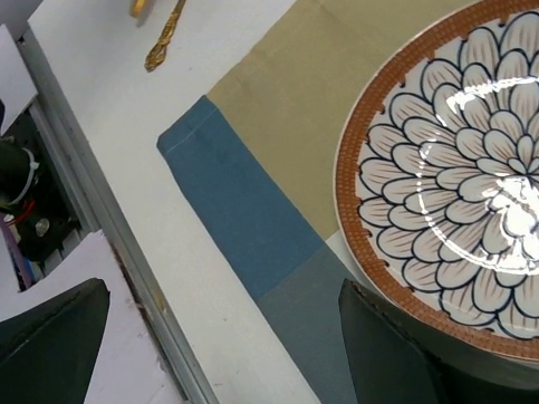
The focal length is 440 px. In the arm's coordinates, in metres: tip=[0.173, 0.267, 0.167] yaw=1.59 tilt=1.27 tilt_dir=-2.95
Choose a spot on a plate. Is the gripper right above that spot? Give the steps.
Plate: at (487, 167)
Spot straight below the gripper: (349, 339)
Offset right in the picture ≈ 0.092 m
Offset up in the picture ≈ 0.092 m
Picture right, in the arm's axes = (cos(yaw), sin(yaw)) = (cos(1.59), sin(1.59)) = (-0.019, 1.000)
Picture up, in the arm's axes = (-sin(yaw), cos(yaw)) = (-1.000, -0.019)
Move = offset right * picture right + offset up * picture up = 0.092 * (-0.019, 1.000) + 0.092 * (-1.000, -0.019) = (-0.094, 0.090) m
New position = tip + move = (0.173, 0.267) + (-0.094, 0.090) = (0.079, 0.357) m
Distance to move = sqrt((-0.094)^2 + 0.090^2) = 0.130 m
Lined up (within 0.02 m)? 0.130 >= 0.02, so no
